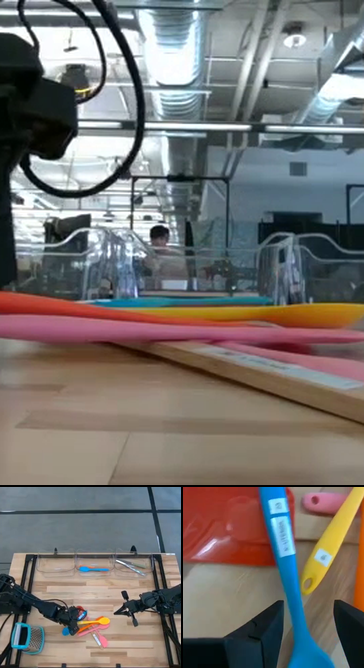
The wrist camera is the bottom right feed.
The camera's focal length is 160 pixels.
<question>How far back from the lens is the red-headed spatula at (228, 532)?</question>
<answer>115 mm.</answer>
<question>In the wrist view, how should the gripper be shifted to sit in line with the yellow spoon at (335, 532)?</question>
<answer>Right by 20 mm, then up by 46 mm.</answer>
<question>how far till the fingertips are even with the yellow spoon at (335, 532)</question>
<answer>31 mm.</answer>
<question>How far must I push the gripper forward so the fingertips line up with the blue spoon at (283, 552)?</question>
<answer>14 mm.</answer>
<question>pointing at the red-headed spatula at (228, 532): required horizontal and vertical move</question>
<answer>Left by 57 mm, then up by 47 mm.</answer>
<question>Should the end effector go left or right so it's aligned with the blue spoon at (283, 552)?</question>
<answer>Left.</answer>
